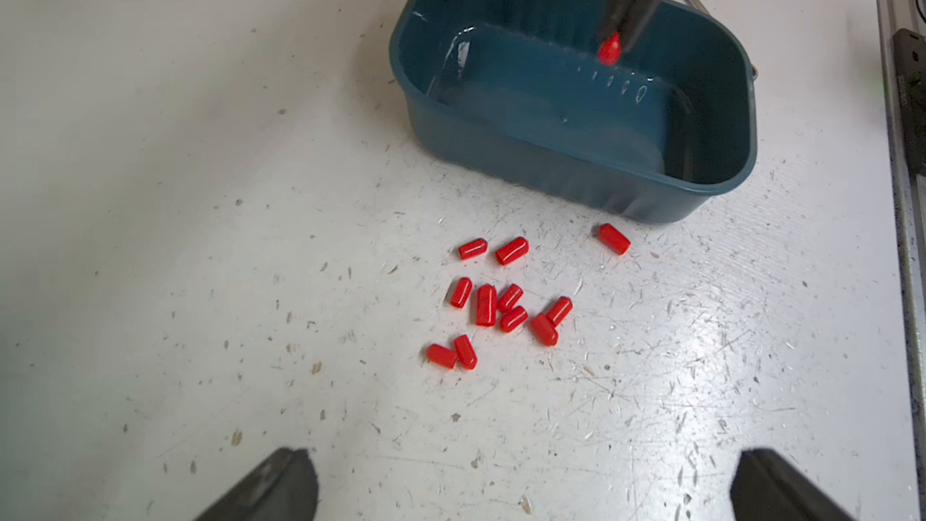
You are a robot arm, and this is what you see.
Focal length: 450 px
In this image, the teal storage box seen at (632, 138) sits on the gripper's right.
Along the gripper's pointing direction, the teal storage box seen at (632, 138) lies ahead of the fingertips by 28.5 centimeters.
